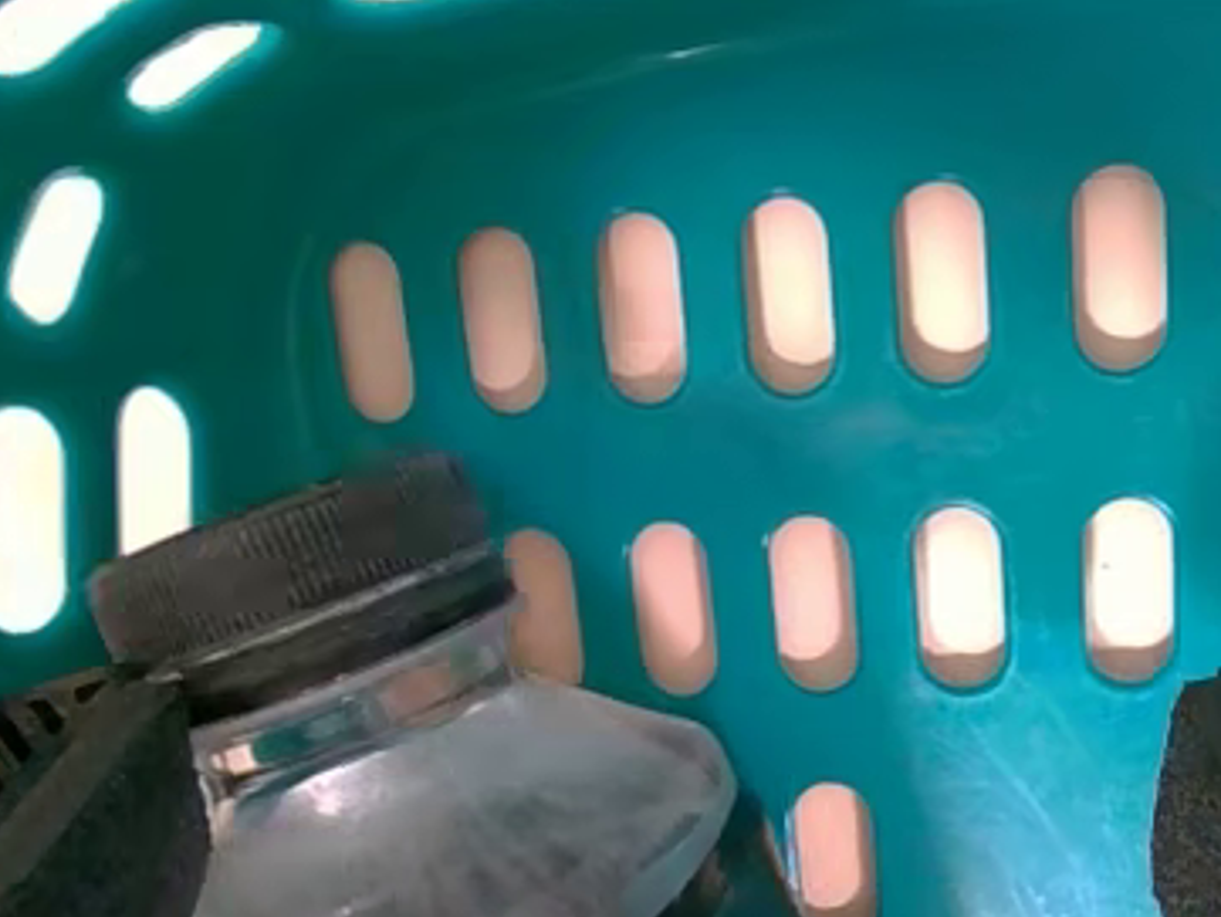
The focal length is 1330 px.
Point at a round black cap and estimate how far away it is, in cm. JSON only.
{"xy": [228, 580], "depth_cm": 12.0}
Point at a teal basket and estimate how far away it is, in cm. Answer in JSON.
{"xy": [989, 272], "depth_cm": 15.2}
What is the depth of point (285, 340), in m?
0.17
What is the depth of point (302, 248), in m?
0.16
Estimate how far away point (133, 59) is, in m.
0.12
